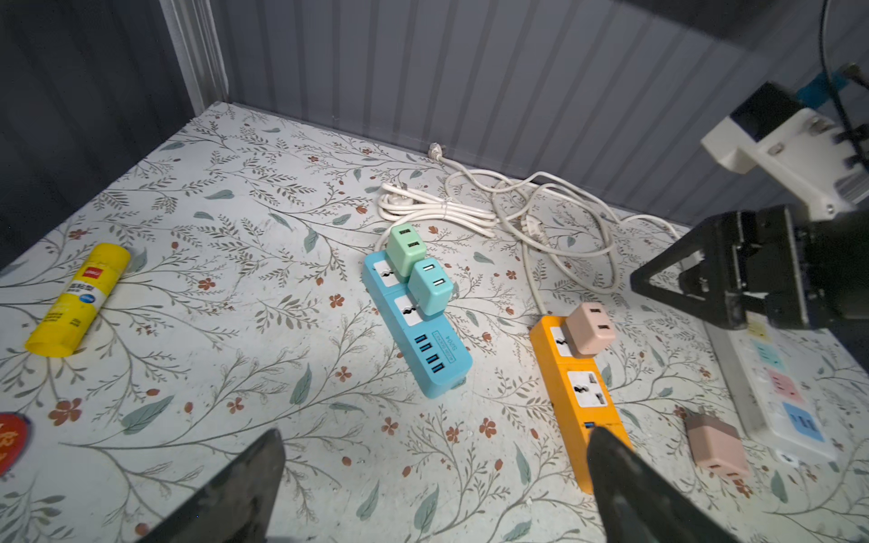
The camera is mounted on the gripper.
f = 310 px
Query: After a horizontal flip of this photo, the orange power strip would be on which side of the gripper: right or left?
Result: left
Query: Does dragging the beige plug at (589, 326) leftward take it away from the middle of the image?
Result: no
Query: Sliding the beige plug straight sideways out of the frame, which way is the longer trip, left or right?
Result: left
